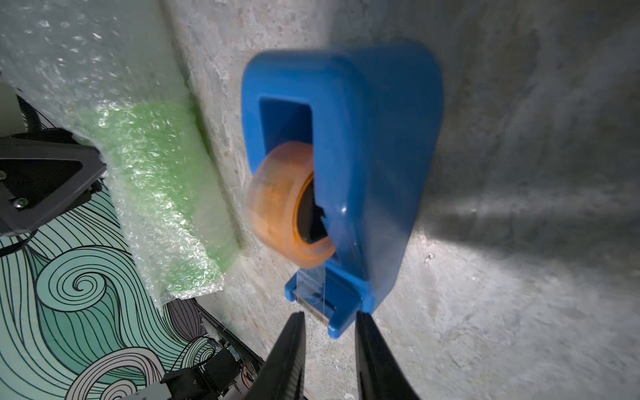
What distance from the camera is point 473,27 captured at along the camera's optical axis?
0.228ft

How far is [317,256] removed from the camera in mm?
81

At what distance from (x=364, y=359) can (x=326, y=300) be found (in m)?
0.033

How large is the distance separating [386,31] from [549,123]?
60 millimetres

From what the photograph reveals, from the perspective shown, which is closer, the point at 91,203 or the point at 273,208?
the point at 273,208

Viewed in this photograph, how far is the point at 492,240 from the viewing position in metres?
0.088

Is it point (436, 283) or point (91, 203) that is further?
point (91, 203)

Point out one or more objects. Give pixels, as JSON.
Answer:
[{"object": "tape dispenser", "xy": [380, 156]}]

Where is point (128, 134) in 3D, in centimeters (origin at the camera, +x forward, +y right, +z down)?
(17.8, -15.6, -4.7)

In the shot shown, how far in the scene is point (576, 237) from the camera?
7.2cm

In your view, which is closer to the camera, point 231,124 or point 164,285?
point 231,124

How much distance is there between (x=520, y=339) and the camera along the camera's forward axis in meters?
0.097

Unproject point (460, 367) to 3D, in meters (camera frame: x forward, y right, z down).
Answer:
(0.123, 0.074, 0.086)

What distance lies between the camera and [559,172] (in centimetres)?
6.9

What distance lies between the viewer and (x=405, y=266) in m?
0.120

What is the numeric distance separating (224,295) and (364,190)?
17.10 inches

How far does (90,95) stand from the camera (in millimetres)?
161

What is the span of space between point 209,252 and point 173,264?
3.7cm
